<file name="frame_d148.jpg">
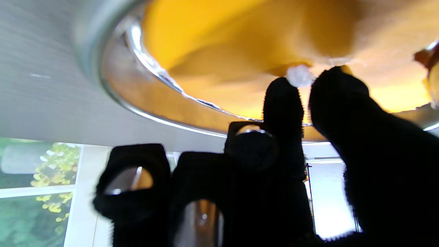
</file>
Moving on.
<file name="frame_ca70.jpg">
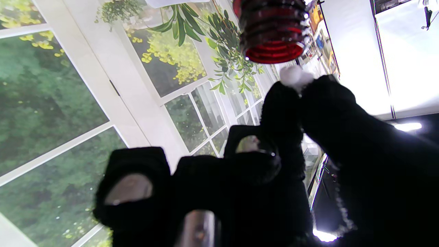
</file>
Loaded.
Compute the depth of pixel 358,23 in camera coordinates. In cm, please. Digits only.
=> 278.2
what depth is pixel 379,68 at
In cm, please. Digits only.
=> 289.6
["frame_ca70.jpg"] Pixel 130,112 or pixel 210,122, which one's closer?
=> pixel 130,112
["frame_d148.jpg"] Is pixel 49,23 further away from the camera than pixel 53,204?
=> Nope
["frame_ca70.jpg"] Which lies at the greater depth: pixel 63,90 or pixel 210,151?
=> pixel 210,151
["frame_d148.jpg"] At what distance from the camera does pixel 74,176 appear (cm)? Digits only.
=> 33.0
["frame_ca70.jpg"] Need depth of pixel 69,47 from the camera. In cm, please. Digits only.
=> 36.1
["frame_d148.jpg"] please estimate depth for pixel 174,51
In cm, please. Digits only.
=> 7.3
